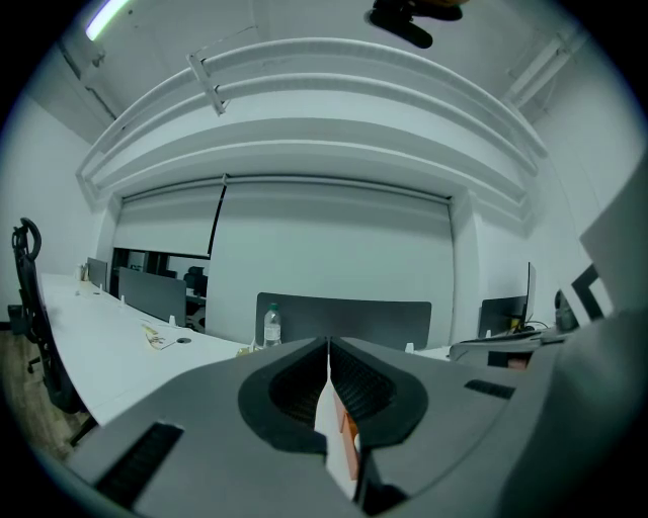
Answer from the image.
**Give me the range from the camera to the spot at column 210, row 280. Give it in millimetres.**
~876 mm.

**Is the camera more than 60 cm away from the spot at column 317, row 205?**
Yes.

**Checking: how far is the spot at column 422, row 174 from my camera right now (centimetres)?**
~80.5 cm.

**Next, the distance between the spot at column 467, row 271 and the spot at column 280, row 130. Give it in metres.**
~1.519 m.

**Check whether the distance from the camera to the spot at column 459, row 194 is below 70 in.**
Yes.

